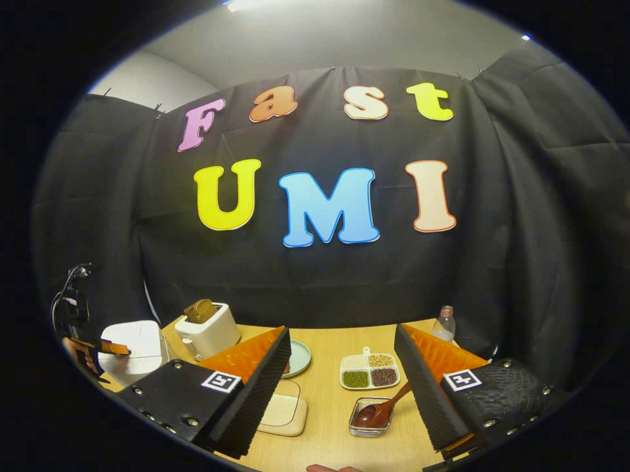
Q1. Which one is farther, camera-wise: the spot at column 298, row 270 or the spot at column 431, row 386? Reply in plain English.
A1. The spot at column 298, row 270 lies farther out.

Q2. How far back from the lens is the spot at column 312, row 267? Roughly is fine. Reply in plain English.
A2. That's 75 cm.

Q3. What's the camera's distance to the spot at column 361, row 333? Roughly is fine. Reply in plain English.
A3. 64 cm from the camera.

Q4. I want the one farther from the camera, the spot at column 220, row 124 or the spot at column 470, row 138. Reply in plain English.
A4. The spot at column 220, row 124, I'd say.

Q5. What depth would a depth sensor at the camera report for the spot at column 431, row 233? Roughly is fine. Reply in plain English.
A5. The camera is 69 cm from the spot at column 431, row 233.

